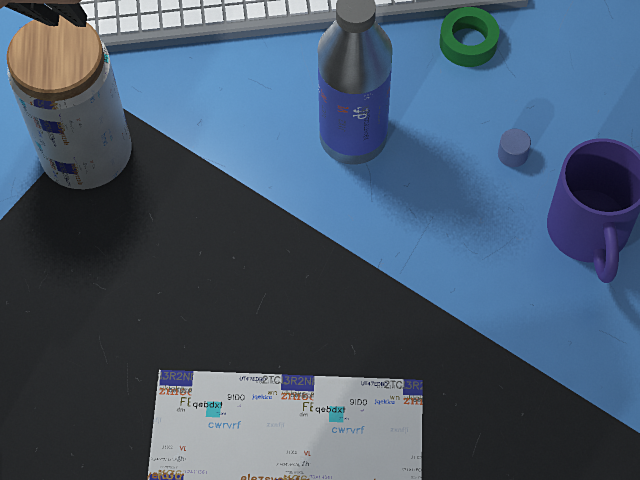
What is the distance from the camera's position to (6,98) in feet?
3.960

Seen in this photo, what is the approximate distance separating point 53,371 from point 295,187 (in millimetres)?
254

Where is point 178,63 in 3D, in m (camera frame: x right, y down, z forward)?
(-0.127, -0.158, 1.221)

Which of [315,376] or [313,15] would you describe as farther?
[313,15]

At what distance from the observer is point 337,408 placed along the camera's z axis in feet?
3.519

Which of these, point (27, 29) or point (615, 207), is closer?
point (27, 29)

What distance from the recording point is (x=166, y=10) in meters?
1.228

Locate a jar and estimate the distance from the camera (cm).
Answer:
[69, 102], 104.4 cm

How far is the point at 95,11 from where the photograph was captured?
1.231m

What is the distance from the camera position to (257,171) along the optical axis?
3.840 ft

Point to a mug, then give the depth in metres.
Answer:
(600, 188), 1.147 metres

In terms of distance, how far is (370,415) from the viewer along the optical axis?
1.070 m

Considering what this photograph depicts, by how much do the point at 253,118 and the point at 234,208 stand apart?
0.297 feet

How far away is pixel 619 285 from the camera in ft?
3.668

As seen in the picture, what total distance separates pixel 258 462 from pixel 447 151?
1.045 ft

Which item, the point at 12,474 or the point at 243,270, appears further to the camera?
the point at 243,270

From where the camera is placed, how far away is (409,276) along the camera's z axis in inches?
44.25

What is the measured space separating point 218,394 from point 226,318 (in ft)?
0.215

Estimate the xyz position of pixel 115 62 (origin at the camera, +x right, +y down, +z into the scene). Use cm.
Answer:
(-18.3, -15.9, 122.3)
